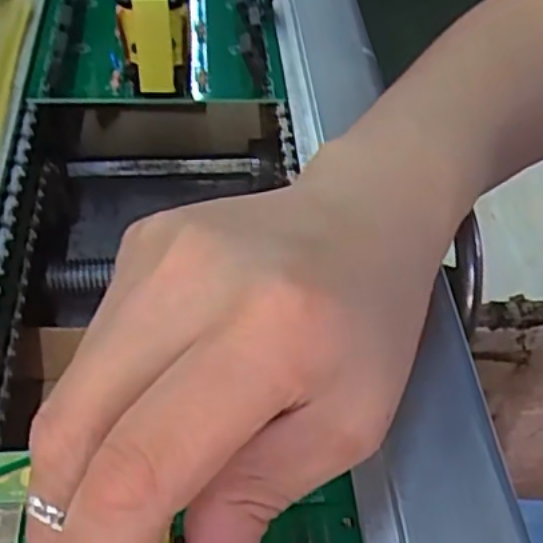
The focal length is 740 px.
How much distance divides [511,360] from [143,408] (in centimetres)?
54.0

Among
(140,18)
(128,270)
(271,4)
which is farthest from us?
(271,4)

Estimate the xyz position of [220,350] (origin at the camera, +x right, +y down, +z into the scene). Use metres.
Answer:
(-0.010, 0.015, 0.139)

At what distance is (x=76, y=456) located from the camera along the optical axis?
0.499ft

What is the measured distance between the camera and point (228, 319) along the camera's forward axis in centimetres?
14.2

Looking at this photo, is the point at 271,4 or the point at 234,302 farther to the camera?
the point at 271,4

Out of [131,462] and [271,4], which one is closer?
[131,462]

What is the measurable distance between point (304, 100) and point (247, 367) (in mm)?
237

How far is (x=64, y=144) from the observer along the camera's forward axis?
43.9 centimetres

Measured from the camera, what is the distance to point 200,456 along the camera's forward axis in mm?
136

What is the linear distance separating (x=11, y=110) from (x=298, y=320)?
0.825ft

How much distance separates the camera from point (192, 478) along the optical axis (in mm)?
136

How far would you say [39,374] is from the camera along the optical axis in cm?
36.8

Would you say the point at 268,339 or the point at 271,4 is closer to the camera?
the point at 268,339

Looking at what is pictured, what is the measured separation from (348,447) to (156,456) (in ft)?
0.170

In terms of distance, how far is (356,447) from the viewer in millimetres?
170

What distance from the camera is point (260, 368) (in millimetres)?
139

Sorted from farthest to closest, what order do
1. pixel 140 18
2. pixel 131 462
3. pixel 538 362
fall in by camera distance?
pixel 538 362 > pixel 140 18 > pixel 131 462

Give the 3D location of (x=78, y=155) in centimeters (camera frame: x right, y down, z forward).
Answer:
(-11.5, -6.9, 44.1)

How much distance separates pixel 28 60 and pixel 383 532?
284 mm

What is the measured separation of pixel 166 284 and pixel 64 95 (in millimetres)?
237

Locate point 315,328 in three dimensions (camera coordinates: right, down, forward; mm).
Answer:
(8, 11, 143)

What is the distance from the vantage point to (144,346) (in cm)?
15.1
